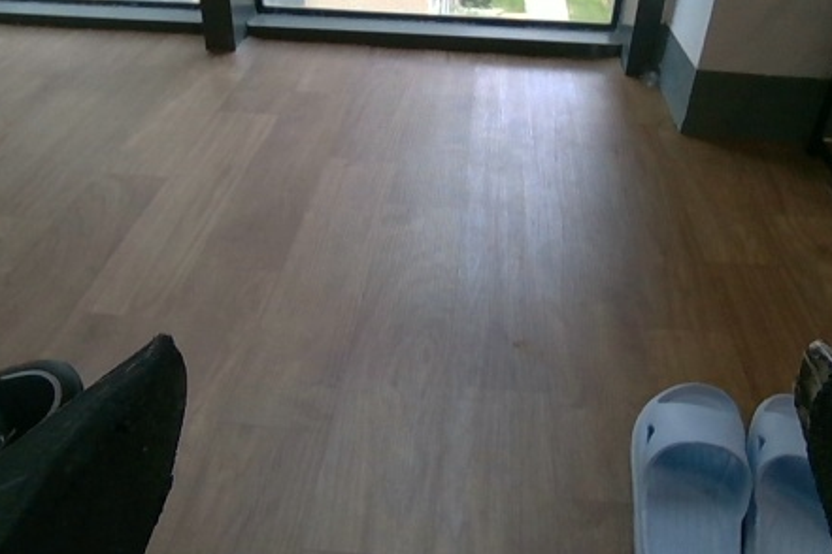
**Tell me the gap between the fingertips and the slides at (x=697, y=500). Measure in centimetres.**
My estimate: 5.2cm.

